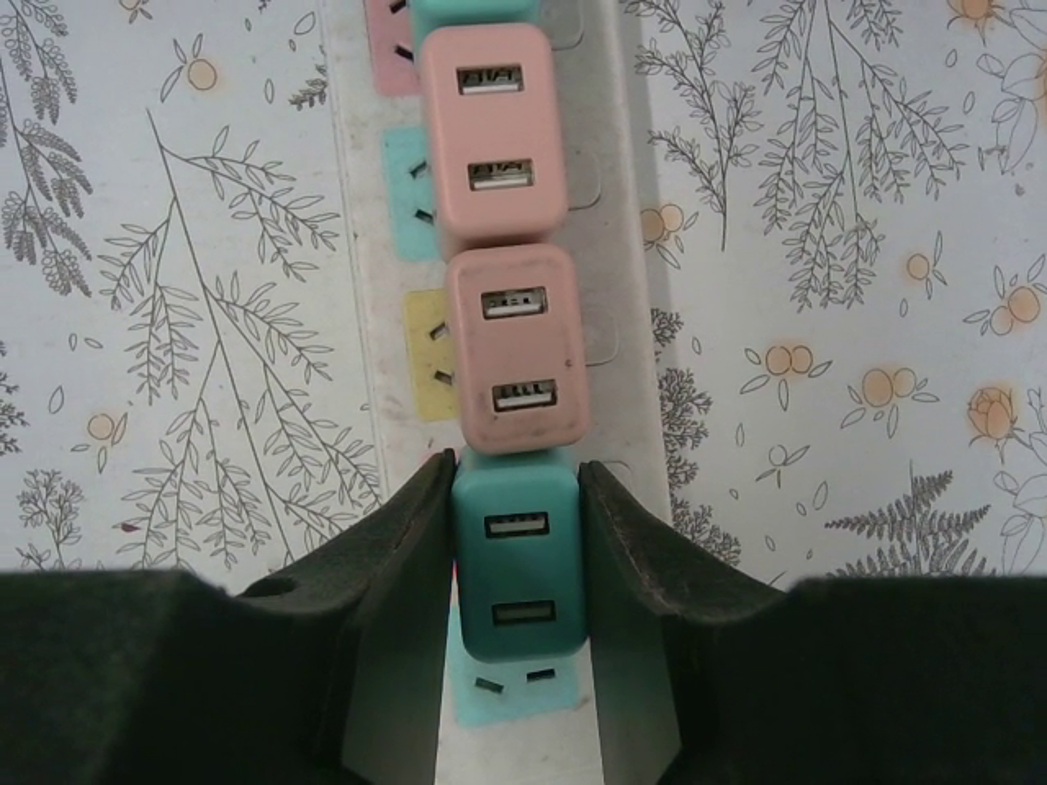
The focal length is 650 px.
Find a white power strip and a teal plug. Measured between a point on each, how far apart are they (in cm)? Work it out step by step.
White power strip: pixel (601, 233), depth ≈ 17.2 cm
Teal plug: pixel (514, 502), depth ≈ 12.3 cm
Offset in the image plane ≈ 6.7 cm
Depth offset = 17.2 - 12.3 = 4.9 cm
Distance = sqrt(offset in the image plane^2 + depth offset^2) = sqrt(6.7^2 + 4.9^2) = 8.3 cm
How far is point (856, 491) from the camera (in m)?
0.217
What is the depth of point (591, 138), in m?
0.170
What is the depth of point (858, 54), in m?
0.209
